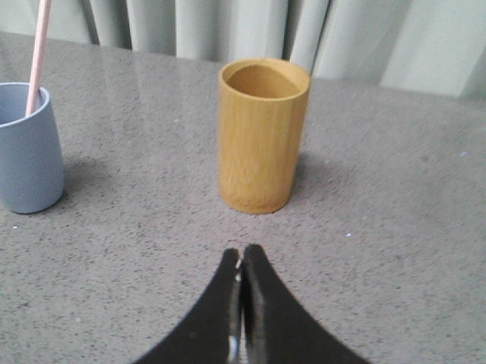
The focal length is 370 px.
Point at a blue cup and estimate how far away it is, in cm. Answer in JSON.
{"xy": [31, 159], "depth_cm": 31.4}
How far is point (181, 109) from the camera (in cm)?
51.8
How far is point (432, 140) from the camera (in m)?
0.49
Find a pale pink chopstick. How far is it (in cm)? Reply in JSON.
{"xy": [38, 64], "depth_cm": 31.6}
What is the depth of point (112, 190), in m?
0.38
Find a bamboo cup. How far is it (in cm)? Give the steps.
Pixel: (263, 91)
Endpoints: (263, 213), (264, 58)
Size in pixels = √((264 − 263)² + (213 − 58)²) = 155 px
True size ≈ 14.6 cm
Depth = focal length × true size / size in pixels = 370 × 14.6 / 155 = 34.9 cm
